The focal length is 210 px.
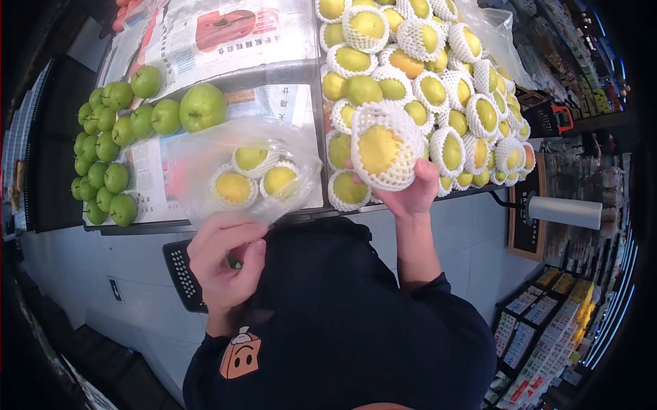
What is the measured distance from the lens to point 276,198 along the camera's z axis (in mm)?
336

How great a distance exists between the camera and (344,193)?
39.6cm

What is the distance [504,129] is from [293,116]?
1.744ft

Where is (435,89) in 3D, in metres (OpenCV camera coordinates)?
(0.224, -0.206, 0.340)

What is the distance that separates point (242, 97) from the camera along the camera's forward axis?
0.40 m

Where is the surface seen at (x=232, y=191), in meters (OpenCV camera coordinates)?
(-0.164, -0.003, 0.361)

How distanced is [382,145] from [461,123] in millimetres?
302

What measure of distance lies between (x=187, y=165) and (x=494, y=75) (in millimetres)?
601

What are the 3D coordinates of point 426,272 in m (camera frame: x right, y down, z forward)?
(0.181, 0.137, 0.317)

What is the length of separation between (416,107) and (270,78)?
30.1 centimetres

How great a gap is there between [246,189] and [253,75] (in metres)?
0.23

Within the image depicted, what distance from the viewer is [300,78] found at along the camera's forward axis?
380 mm

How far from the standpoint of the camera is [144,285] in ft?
3.34

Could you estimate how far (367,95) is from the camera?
12.75 inches

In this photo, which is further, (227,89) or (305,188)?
(227,89)

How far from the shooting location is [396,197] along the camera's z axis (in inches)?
11.03

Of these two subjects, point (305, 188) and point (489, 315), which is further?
point (489, 315)

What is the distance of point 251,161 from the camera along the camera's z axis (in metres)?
0.37

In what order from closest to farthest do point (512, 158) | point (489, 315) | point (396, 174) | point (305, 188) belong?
point (396, 174) < point (305, 188) < point (512, 158) < point (489, 315)

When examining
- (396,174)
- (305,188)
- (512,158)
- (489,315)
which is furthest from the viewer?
(489,315)

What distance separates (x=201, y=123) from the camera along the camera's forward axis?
0.32m

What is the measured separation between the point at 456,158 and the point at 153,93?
0.67 metres
